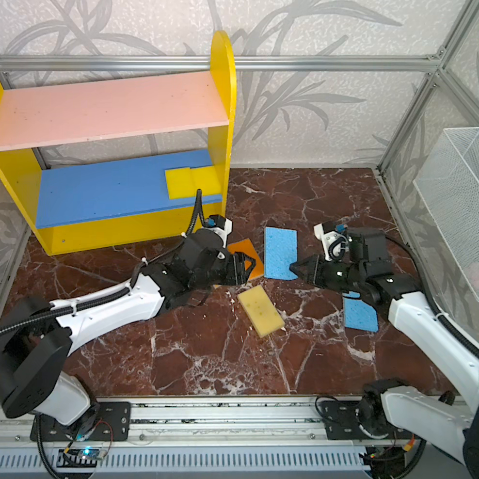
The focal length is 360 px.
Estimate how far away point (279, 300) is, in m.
0.94
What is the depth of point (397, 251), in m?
1.03
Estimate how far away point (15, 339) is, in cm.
47.6
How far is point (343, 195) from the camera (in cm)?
116.9
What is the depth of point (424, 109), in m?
1.06
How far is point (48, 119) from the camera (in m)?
0.76
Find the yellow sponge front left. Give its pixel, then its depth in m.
(181, 185), 0.963 m
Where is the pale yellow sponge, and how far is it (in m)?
(256, 306), 0.902 m
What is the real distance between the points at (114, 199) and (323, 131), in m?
0.71
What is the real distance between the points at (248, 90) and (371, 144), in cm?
48.6
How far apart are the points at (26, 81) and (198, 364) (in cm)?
89.5
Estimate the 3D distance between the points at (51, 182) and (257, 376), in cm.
73.0
